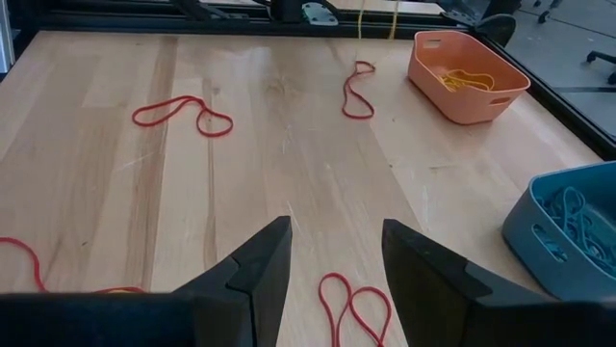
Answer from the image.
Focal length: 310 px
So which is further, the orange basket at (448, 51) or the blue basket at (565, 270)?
the orange basket

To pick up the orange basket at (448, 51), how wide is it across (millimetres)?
about 159 millimetres

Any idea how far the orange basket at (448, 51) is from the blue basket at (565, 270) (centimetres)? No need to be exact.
about 36 centimetres

